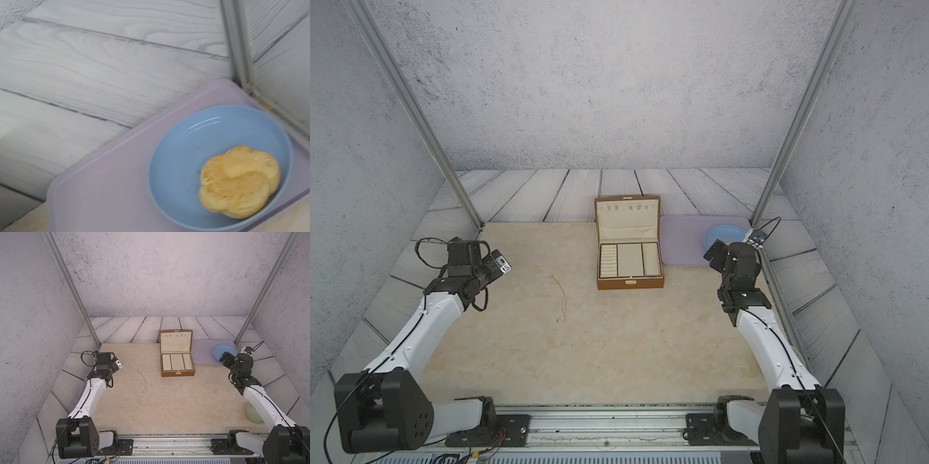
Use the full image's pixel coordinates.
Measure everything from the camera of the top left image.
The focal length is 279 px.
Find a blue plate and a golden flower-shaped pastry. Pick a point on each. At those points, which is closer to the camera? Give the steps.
Blue plate: at (178, 157), depth ≈ 42.7 cm
Golden flower-shaped pastry: at (239, 180), depth ≈ 33.6 cm
Compare the depths: 33.6 < 42.7
Closer to the camera: golden flower-shaped pastry
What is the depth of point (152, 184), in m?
0.397
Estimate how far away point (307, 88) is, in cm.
40.8
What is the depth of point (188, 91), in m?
0.498
